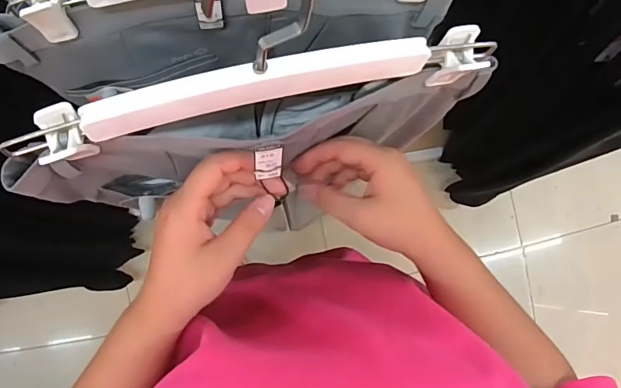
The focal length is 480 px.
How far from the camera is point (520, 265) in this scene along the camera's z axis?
4.724 feet

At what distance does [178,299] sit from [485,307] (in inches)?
8.99

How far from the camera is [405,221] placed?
34.7 centimetres

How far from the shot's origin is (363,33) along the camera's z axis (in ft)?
1.187

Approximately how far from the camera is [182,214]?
30.0 centimetres

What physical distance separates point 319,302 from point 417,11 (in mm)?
233

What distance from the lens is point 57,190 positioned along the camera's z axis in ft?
1.010

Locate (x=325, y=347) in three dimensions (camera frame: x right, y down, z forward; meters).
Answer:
(0.009, 0.090, 0.273)

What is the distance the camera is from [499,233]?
1470 millimetres

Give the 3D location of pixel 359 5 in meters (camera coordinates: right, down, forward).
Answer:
(0.036, -0.139, 0.334)

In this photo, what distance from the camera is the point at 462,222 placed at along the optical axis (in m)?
1.459

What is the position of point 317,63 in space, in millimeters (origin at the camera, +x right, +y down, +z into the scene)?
(4, -70, 251)

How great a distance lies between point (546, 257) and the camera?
1.454 m

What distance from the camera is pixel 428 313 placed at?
0.312 metres
